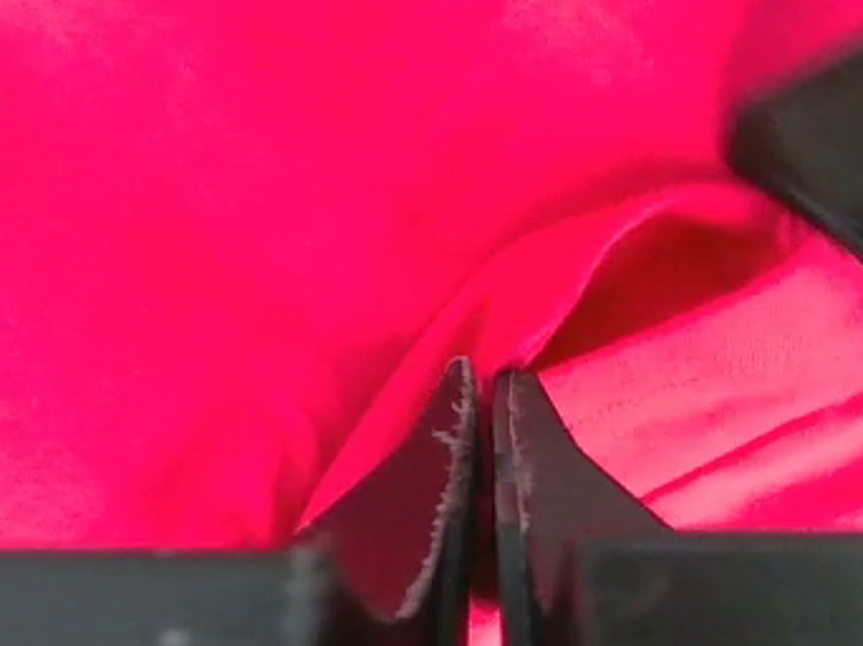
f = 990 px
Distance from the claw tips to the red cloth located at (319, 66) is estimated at 5.4 cm.
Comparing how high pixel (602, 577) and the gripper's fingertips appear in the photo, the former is lower.
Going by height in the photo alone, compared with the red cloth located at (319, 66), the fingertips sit lower.
